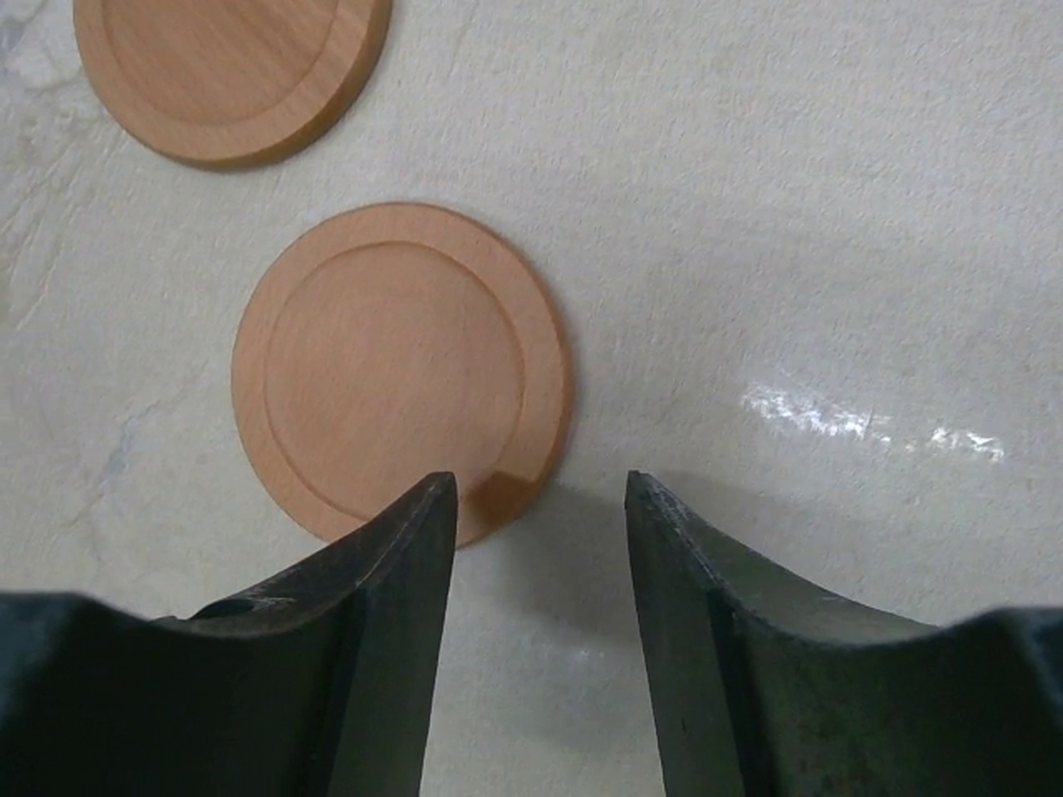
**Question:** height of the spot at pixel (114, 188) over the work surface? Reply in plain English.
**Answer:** It's 0.0 cm up.

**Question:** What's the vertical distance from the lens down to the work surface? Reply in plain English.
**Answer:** It's 16.1 cm up.

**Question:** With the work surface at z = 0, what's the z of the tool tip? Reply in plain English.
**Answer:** The tips are 1.5 cm up.

